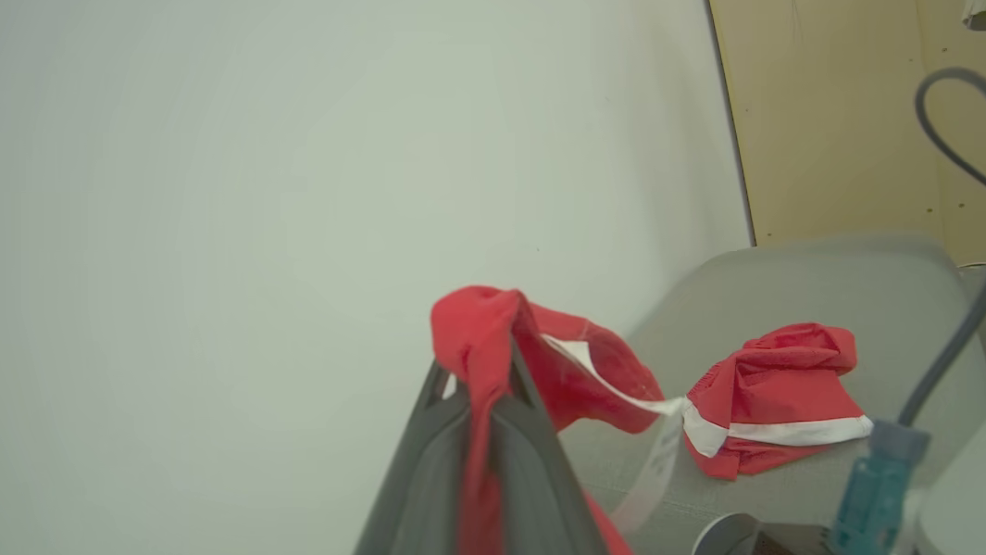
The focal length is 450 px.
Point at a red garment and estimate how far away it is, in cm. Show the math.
Location: (770, 409)
Edges: (684, 429), (837, 377)
Size in pixels = sqrt((837 - 684)^2 + (429 - 377)^2) = 162 px
Physical size: about 17.3 cm
Distance from the camera = focal length * physical size / size in pixels = 450 * 17.3 / 162 = 48.1 cm
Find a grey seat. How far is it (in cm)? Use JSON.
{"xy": [869, 284], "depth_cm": 78.7}
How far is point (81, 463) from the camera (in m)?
0.363
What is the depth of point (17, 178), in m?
0.337
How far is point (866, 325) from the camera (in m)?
0.658
